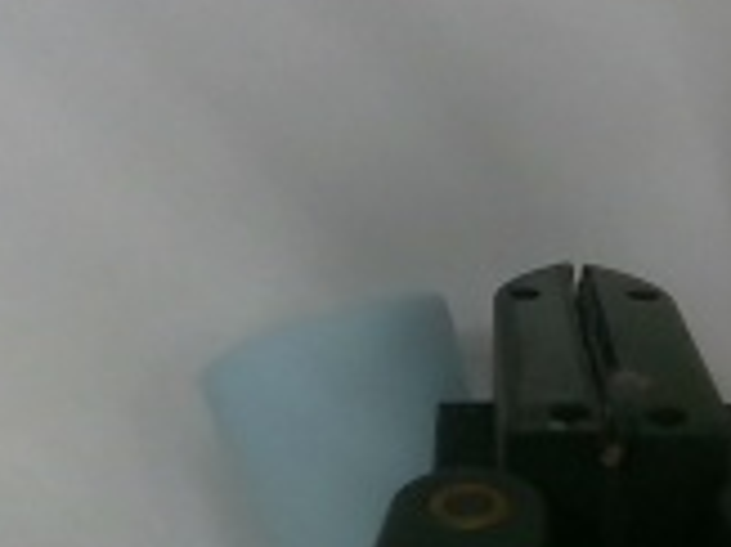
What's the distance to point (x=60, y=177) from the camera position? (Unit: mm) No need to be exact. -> ~140 mm.
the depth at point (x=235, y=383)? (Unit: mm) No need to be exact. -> ~126 mm.
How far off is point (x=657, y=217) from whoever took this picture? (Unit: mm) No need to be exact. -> ~142 mm.
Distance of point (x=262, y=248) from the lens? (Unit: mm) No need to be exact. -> ~138 mm.
